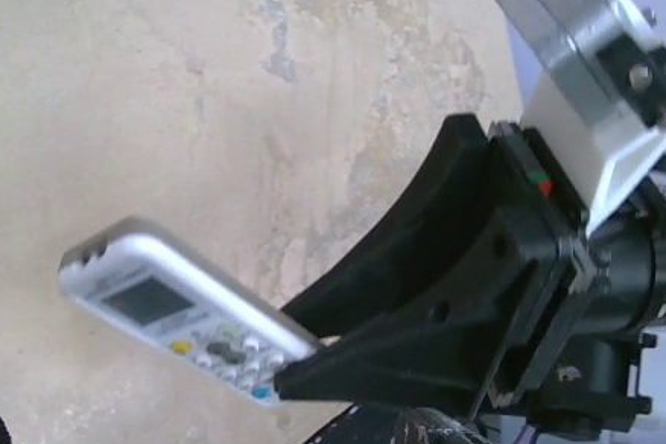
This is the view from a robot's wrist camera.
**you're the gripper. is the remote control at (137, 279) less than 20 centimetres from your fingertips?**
Yep.

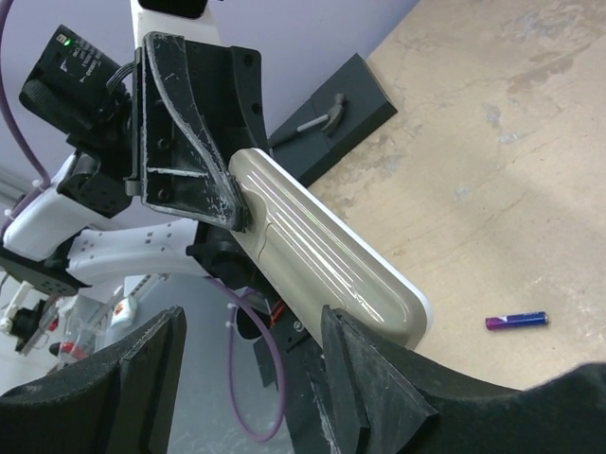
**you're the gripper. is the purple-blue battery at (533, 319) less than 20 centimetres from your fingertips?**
Nope.

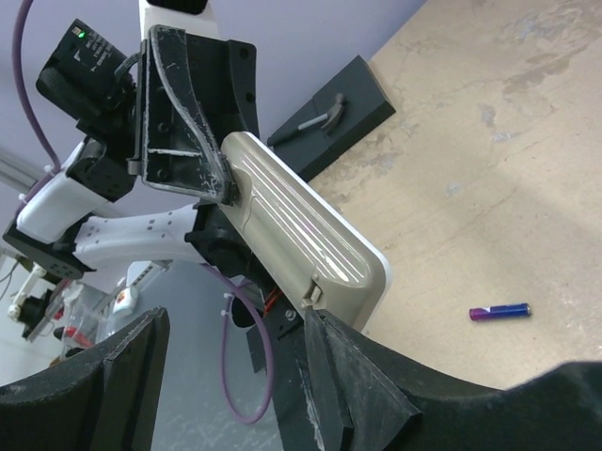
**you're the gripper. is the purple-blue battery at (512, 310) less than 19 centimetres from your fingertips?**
Nope.

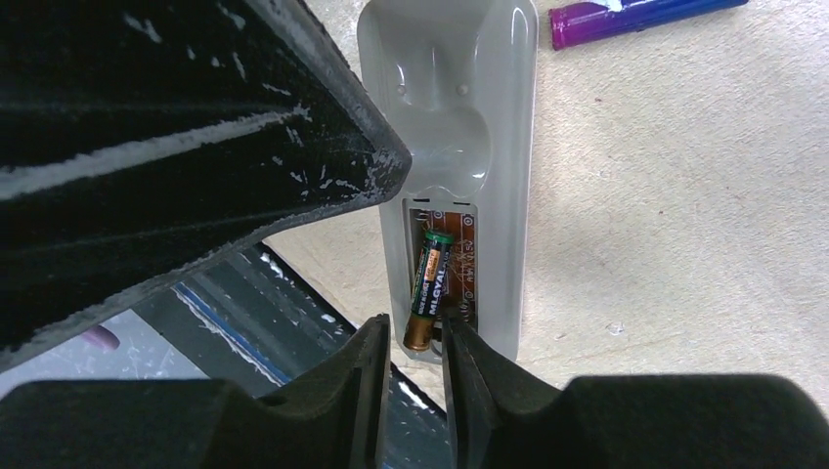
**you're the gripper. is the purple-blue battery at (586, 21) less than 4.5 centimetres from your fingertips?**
Nope.

